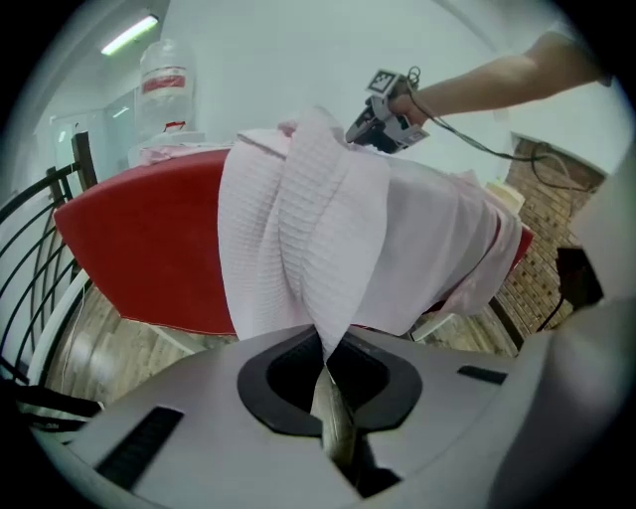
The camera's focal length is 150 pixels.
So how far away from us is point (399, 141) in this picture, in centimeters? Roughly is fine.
24 cm or so.
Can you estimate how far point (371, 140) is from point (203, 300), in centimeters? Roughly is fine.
Just about 44 cm.
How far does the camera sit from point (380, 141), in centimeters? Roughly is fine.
Close to 28 cm.
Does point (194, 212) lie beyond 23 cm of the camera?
no
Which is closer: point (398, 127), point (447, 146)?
The closer one is point (398, 127).
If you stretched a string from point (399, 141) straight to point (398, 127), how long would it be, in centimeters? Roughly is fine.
About 3 cm apart.
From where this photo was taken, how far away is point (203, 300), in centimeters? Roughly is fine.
Close to 17 cm.
